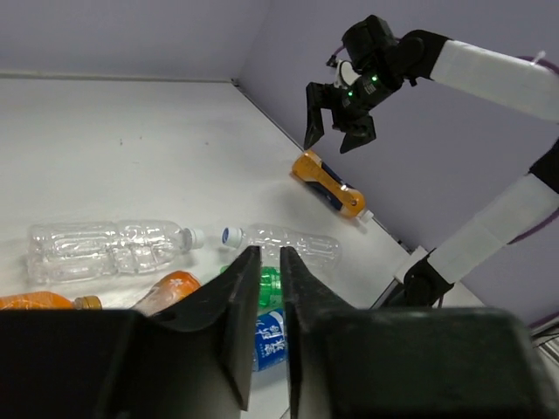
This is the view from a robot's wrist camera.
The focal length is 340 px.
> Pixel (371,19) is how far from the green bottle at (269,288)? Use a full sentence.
The Euclidean distance from the green bottle at (269,288) to pixel (371,19) measures 0.439 metres.
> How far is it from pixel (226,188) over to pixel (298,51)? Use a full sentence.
From pixel (226,188) to pixel (298,51) it is 0.484 metres.
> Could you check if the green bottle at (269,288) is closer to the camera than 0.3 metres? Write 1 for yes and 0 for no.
0
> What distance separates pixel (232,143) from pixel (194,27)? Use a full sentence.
The segment joining pixel (232,143) and pixel (194,27) has a length of 0.298 metres.
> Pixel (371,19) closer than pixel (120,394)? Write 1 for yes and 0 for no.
0
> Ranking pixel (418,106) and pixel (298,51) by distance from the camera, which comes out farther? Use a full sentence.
Of pixel (418,106) and pixel (298,51), the more distant from the viewpoint is pixel (298,51).
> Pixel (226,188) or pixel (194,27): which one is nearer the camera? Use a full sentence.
Pixel (226,188) and pixel (194,27) differ in depth, and the closer of them is pixel (226,188).
